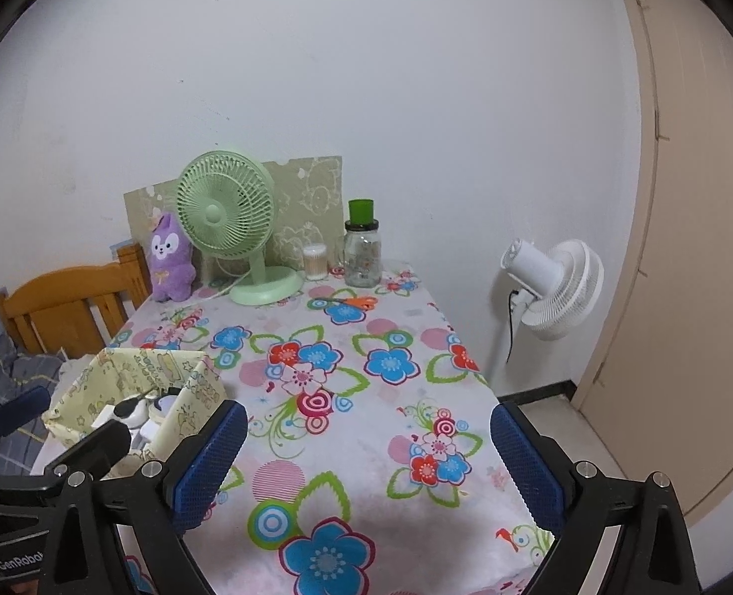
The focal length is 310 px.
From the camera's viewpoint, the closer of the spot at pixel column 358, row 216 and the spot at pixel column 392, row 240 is the spot at pixel column 358, row 216.
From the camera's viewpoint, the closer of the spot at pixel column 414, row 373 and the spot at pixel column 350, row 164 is the spot at pixel column 414, row 373.
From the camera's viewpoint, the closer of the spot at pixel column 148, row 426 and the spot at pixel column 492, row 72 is the spot at pixel column 148, row 426.
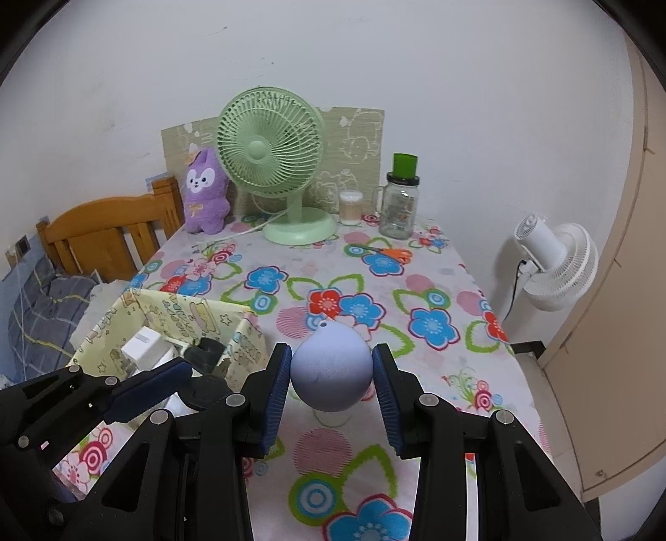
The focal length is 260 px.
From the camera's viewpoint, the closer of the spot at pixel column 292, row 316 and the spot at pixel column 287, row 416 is the spot at pixel column 287, row 416.
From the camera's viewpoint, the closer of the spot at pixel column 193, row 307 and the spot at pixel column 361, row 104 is the spot at pixel column 193, row 307.
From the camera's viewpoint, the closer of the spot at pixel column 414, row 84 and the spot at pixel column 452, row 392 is the spot at pixel column 452, row 392.
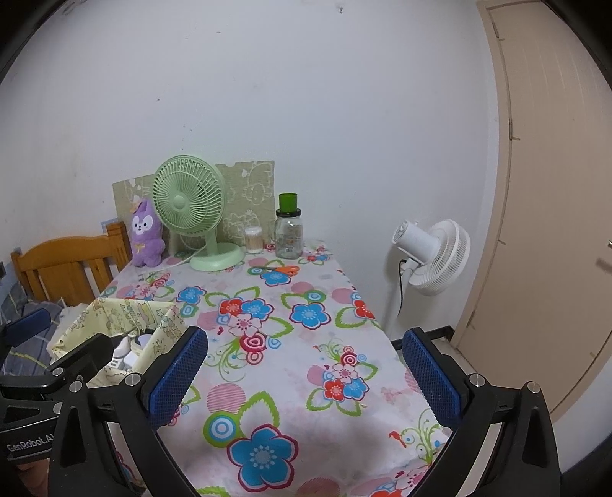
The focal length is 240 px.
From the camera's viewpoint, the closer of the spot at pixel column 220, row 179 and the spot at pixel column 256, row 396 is the spot at pixel column 256, row 396.
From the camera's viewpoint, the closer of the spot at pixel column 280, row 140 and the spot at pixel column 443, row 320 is the spot at pixel column 280, row 140.
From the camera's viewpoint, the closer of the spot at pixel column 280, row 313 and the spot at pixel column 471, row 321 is the spot at pixel column 280, row 313.
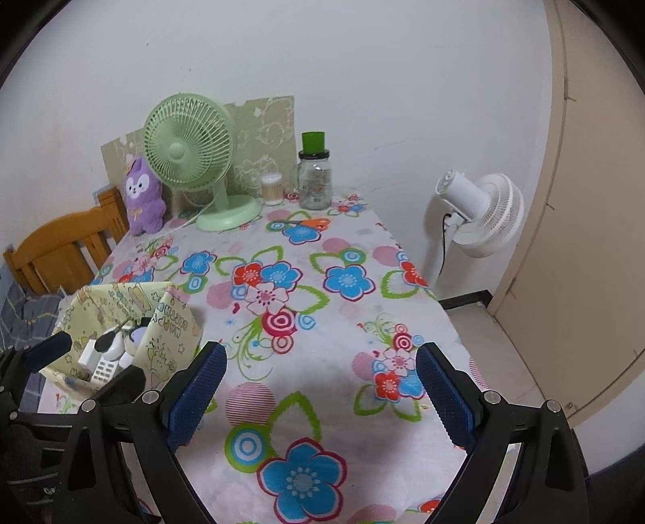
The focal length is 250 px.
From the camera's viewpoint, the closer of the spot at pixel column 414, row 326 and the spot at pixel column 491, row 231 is the spot at pixel column 414, row 326.
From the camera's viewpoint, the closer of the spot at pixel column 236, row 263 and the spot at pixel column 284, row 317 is the spot at pixel column 284, row 317.
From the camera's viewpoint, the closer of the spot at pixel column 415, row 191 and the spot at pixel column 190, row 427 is the spot at pixel column 190, row 427.
